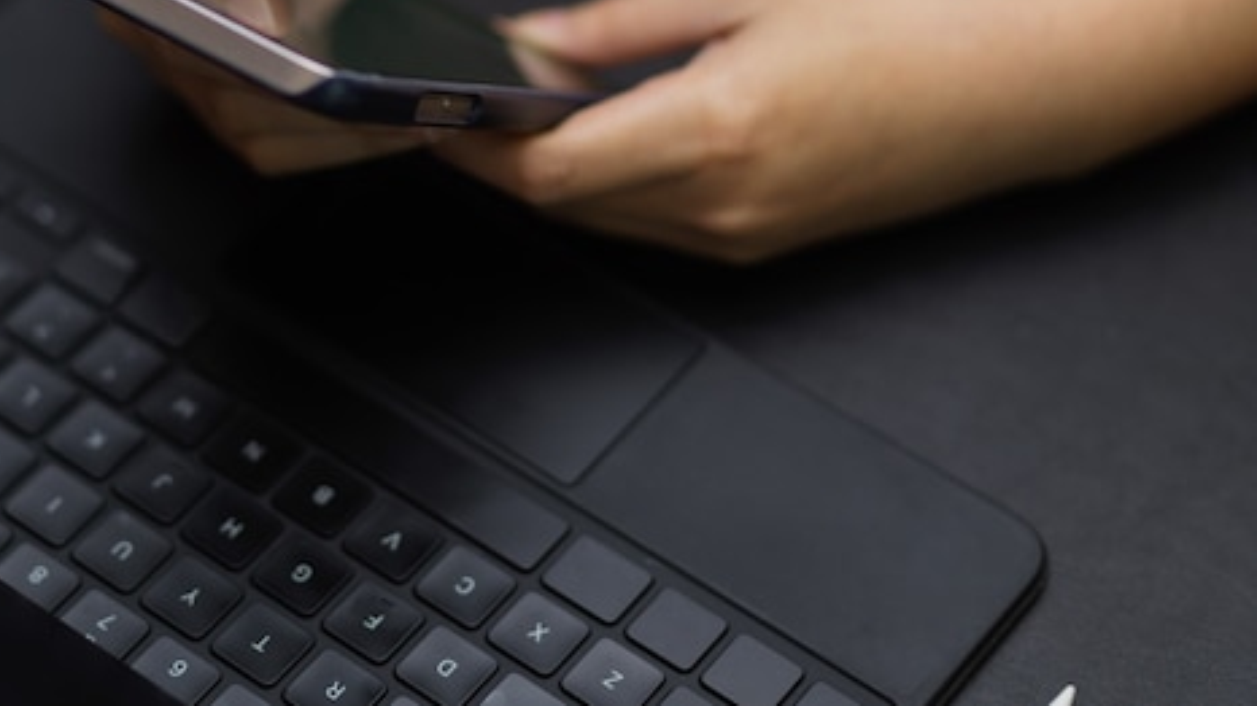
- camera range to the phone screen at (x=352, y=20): 80.4 centimeters
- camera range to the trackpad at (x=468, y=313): 83.1 centimeters
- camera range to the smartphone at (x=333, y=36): 78.1 centimeters
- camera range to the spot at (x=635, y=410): 81.6 centimeters
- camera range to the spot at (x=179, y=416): 80.8 centimeters
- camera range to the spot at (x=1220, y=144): 86.7 centimeters
